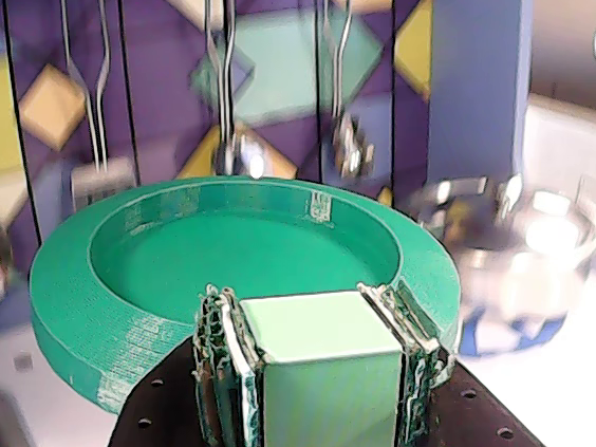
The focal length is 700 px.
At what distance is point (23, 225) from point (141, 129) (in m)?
0.07

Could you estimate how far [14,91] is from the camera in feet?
1.02

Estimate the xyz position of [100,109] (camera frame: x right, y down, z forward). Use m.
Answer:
(-0.096, -0.056, 0.337)

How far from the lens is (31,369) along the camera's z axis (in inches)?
12.79

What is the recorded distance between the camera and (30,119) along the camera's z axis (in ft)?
1.05

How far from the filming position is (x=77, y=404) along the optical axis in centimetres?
30.1

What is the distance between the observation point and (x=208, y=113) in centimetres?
37.1

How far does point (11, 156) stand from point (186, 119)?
0.300 feet

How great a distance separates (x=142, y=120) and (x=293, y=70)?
9.1 cm

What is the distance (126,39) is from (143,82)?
0.076 ft

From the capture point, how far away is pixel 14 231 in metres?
0.33

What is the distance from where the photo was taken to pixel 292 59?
38.4cm

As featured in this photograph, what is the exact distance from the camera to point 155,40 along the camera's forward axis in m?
0.34

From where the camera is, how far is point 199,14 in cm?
34.8

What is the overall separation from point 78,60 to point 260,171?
4.47 inches

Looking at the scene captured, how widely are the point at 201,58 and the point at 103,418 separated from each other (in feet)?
0.60

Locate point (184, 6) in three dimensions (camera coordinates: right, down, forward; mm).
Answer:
(-57, -108, 343)

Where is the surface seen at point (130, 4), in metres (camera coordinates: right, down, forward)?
(-0.081, -0.105, 0.329)
